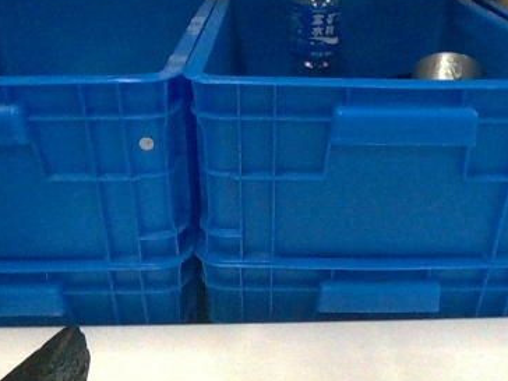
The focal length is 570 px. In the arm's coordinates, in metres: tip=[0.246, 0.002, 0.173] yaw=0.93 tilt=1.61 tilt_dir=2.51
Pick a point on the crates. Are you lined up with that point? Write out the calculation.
Crates: at (390, 151)
Spot straight below the gripper: below the picture
Error right in the picture: about 0.076 m
Error up in the picture: about 0.324 m
Picture right, in the arm's axes = (cos(yaw), sin(yaw)) = (cos(0.93), sin(0.93)) = (0.598, 0.802)
Picture up, in the arm's axes = (-sin(yaw), cos(yaw)) = (-0.802, 0.598)
Move = error right * picture right + error up * picture up = 0.076 * (0.598, 0.802) + 0.324 * (-0.802, 0.598) = (-0.214, 0.255) m
Goal = tip + move = (0.246, 0.002) + (-0.214, 0.255) = (0.032, 0.257) m
Length of the move = sqrt((-0.214)^2 + 0.255^2) = 0.333 m
Lined up (within 0.02 m)? 0.333 >= 0.02, so no
